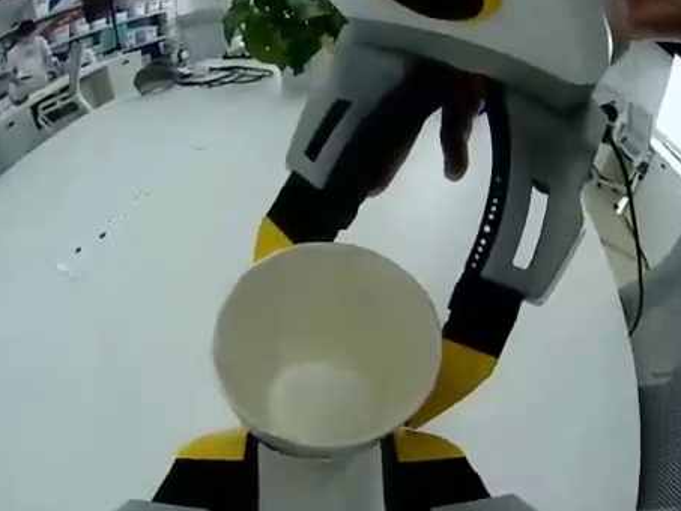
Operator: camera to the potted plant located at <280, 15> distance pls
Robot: 483 mm
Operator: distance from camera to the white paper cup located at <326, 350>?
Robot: 109 mm
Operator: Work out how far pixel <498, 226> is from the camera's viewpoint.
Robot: 90 mm
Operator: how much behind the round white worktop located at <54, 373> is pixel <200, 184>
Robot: 185 mm
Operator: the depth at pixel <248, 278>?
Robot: 103 mm
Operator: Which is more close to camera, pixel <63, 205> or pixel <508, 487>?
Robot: pixel <508, 487>
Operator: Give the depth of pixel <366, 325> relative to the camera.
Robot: 110 mm
